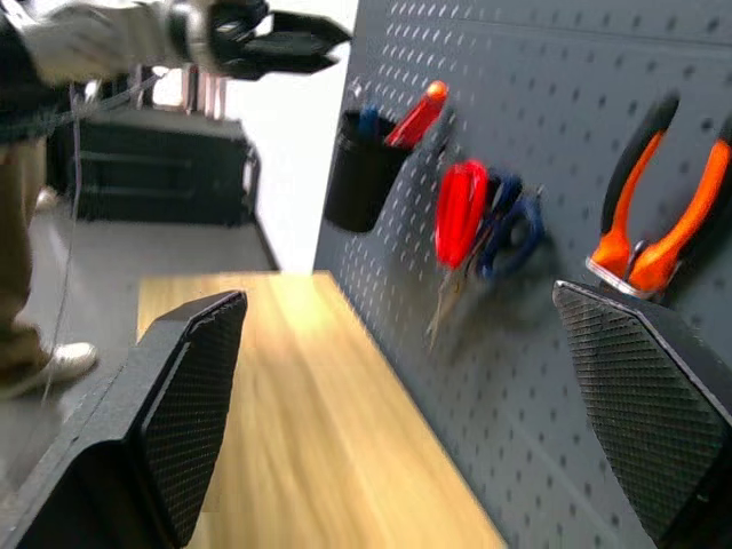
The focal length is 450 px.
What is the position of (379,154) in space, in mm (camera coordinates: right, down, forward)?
(16, -112, 433)

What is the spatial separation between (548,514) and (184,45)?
1.622 feet

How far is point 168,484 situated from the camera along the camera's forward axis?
0.210 ft

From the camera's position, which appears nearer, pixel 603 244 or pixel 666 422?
pixel 666 422

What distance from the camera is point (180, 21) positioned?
37.7cm

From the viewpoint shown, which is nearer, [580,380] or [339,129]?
[580,380]

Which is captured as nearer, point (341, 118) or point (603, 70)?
point (603, 70)

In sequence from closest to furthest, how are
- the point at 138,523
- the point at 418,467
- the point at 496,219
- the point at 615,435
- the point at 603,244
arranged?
the point at 138,523 < the point at 615,435 < the point at 603,244 < the point at 496,219 < the point at 418,467

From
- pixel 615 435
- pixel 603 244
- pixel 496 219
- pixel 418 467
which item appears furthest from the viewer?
pixel 418 467

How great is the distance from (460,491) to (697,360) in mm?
415

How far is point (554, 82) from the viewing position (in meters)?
0.336

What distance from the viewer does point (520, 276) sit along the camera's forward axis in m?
0.373

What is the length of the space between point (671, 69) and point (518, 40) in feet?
0.454

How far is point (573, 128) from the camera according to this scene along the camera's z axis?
0.323 metres

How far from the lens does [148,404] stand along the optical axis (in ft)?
0.201

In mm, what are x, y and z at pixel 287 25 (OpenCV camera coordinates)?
(-68, -222, 405)

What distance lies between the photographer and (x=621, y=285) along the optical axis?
259 mm

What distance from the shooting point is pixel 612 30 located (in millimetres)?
292

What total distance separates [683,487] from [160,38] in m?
0.451

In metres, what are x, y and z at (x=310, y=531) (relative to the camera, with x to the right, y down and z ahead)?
(-0.043, 0.211, 0.365)

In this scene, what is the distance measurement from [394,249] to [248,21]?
30.0 centimetres

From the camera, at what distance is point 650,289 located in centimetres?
25.6

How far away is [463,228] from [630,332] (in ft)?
0.902
